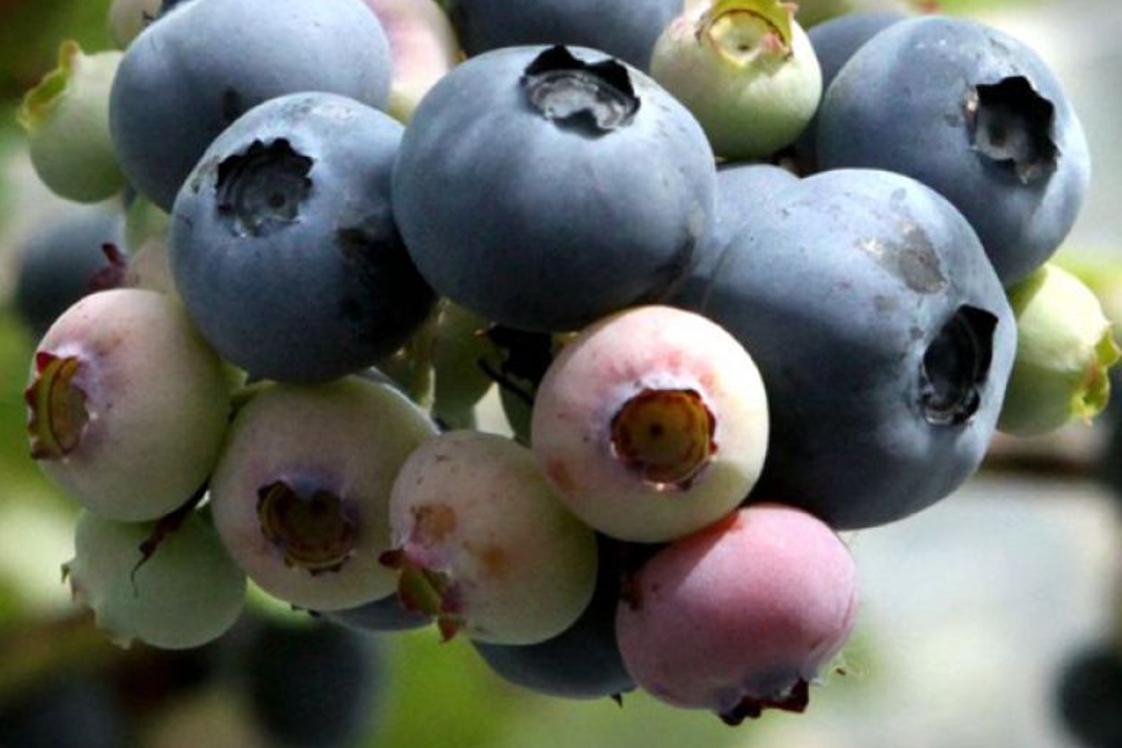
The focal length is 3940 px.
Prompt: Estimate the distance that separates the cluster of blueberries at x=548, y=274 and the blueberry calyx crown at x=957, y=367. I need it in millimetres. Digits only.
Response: 20

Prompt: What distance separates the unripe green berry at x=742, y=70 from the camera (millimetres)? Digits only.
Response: 197

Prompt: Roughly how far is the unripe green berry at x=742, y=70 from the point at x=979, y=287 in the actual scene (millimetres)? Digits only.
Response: 18

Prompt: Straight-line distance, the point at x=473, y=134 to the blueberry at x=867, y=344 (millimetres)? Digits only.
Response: 21

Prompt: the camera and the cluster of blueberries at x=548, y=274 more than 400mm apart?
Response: No

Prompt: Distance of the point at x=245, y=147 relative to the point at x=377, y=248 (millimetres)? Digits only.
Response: 8

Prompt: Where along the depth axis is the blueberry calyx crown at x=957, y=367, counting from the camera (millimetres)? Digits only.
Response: 188

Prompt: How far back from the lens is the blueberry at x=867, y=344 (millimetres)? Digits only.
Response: 184

